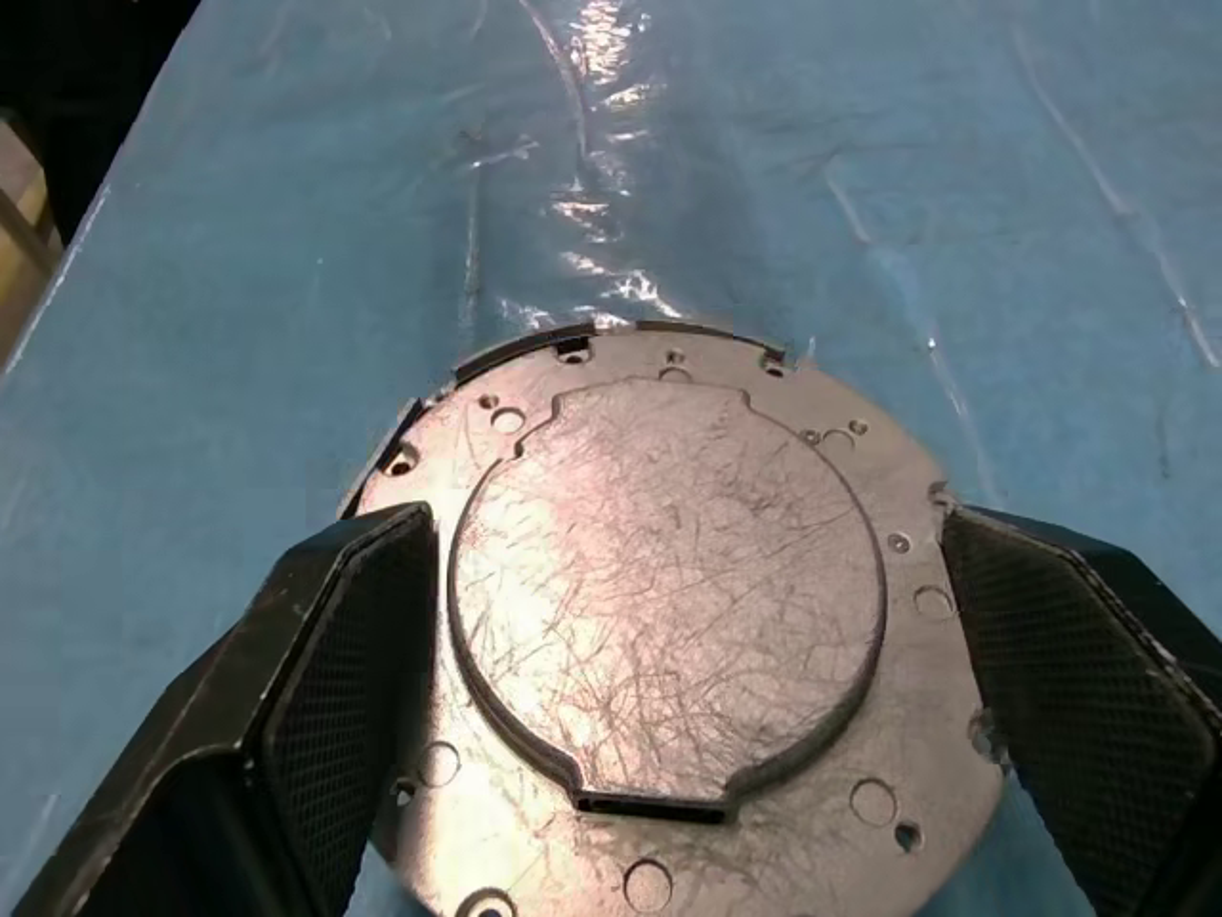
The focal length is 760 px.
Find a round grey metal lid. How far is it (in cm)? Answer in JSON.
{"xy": [707, 698], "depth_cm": 8.2}
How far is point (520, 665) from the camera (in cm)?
8.5
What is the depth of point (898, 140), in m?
0.222
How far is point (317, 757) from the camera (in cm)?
6.5
